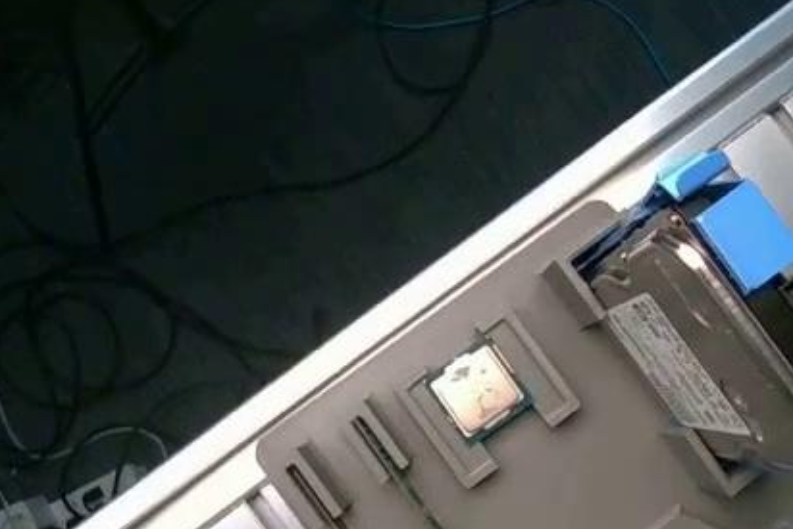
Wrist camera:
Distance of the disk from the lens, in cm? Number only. 23.8
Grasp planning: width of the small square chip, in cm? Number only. 3.6
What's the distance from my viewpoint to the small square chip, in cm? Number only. 34.9
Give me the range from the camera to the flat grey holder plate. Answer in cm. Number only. 35.9
